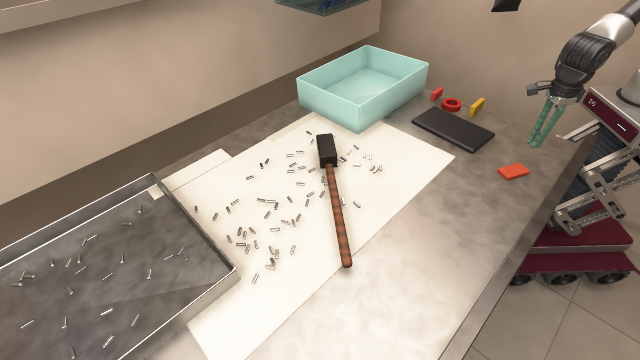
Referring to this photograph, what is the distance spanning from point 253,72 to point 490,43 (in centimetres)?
147.3

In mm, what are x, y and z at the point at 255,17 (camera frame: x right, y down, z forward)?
(-285, -719, 1335)

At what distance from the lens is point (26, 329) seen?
0.715 metres

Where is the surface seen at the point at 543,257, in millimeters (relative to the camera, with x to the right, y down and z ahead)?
(1112, 386, 1503)

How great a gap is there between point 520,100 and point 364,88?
1.158 meters

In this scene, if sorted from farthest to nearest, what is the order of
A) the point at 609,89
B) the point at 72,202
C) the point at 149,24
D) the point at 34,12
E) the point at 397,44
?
the point at 397,44 > the point at 72,202 > the point at 609,89 > the point at 149,24 > the point at 34,12

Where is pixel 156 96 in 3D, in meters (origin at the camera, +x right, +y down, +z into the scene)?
(-0.651, -0.333, 1.203)

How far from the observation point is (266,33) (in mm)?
1412

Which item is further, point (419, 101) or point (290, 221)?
point (419, 101)

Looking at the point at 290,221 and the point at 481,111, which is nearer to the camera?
the point at 290,221

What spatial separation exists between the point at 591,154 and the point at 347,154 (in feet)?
3.495

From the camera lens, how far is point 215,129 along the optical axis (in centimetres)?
214.1

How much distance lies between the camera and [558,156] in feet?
3.505

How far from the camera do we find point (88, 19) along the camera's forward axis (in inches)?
37.30

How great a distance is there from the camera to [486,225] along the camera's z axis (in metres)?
0.875

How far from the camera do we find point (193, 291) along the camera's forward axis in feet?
2.505

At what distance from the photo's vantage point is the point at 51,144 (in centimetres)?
103.7

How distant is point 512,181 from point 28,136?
1.588m

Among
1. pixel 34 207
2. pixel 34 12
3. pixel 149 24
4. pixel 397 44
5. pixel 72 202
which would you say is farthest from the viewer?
pixel 397 44

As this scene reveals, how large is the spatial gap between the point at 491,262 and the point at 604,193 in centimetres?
88.9

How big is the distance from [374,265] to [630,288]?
1.699m

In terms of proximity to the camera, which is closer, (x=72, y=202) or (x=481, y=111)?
(x=481, y=111)

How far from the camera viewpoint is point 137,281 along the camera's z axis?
79.0 cm
